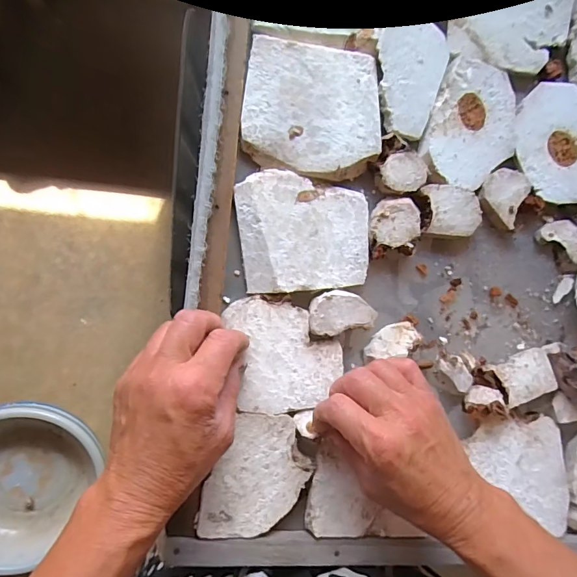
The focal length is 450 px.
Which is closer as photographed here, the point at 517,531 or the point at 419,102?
the point at 517,531

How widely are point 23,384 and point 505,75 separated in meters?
0.99

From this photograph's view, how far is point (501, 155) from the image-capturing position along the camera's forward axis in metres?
0.39

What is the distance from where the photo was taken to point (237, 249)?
349 millimetres

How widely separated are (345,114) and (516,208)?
171mm

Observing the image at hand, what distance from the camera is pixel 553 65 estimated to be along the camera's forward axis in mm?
400

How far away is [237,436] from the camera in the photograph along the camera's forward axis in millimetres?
335

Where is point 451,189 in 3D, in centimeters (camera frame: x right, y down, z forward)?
(13.9, -8.4, 38.0)

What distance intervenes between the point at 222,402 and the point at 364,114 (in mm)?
251

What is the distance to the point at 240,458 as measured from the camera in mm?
336

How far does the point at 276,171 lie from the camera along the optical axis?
0.34 m

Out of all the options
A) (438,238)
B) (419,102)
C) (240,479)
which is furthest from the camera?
(438,238)

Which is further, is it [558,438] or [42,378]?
[42,378]

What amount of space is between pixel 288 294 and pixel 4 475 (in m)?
0.87

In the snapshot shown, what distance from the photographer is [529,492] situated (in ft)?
1.24

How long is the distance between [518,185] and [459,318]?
0.419ft

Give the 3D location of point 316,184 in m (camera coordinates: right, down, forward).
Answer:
(0.023, -0.085, 0.362)

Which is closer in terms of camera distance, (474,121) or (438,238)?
(474,121)

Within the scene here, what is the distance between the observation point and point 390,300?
41.5 cm

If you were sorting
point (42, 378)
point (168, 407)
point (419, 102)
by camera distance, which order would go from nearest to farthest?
point (168, 407) < point (419, 102) < point (42, 378)

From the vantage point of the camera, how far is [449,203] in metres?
0.38

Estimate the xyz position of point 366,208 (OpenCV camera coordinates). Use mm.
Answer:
(65, -67, 369)

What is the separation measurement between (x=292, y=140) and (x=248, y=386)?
19.4 cm
